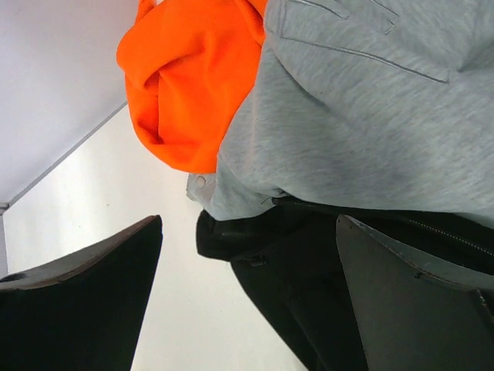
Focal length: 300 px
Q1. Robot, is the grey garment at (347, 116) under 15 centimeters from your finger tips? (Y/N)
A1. Y.

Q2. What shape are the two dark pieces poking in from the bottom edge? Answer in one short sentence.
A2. They are wedge-like, narrowing toward their upper tips.

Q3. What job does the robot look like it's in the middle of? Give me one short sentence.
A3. It seems to be handling or sorting a pile of clothes.

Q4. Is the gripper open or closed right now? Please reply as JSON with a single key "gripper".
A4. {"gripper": "open"}

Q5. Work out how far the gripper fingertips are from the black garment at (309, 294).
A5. 14.8 centimeters.

